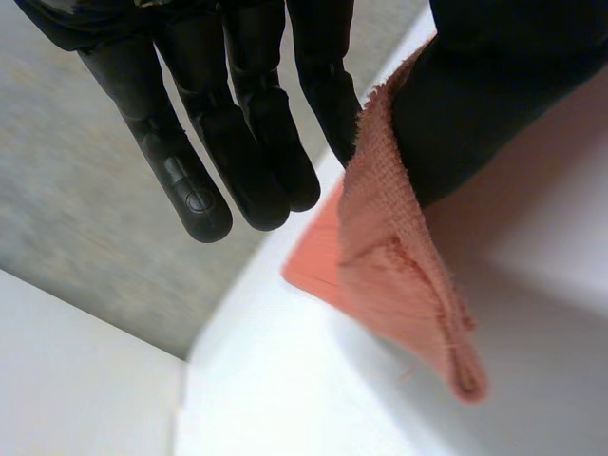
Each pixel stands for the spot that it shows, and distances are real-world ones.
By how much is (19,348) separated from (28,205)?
8.93 inches

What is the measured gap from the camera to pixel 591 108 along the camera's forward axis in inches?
8.31

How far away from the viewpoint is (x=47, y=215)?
22.52 inches

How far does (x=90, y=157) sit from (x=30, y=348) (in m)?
0.285

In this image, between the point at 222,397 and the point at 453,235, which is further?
the point at 222,397

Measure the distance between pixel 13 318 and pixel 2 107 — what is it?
0.302 meters

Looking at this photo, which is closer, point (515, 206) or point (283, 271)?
point (515, 206)

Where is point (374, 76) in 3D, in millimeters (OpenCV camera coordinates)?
(127, -281, 674)

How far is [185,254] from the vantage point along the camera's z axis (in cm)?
63.8

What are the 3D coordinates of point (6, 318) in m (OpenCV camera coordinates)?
(-0.386, 0.113, 0.478)

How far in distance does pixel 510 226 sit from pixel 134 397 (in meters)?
0.494

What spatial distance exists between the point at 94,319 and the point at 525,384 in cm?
61.9

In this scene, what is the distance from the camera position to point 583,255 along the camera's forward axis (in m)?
0.168

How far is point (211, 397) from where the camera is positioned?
0.435m

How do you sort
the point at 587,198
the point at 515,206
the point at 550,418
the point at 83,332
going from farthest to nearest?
the point at 83,332
the point at 515,206
the point at 587,198
the point at 550,418

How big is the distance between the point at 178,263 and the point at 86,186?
186 millimetres

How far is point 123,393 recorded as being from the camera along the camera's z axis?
485 millimetres

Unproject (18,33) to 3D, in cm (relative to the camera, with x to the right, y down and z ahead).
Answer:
(-40.5, -28.0, 52.5)

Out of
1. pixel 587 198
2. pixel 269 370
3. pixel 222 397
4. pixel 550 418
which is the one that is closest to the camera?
pixel 550 418

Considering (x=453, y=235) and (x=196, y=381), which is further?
(x=196, y=381)

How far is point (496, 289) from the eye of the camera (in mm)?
194

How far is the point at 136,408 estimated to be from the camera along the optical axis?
473mm

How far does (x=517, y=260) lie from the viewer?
19.4 cm
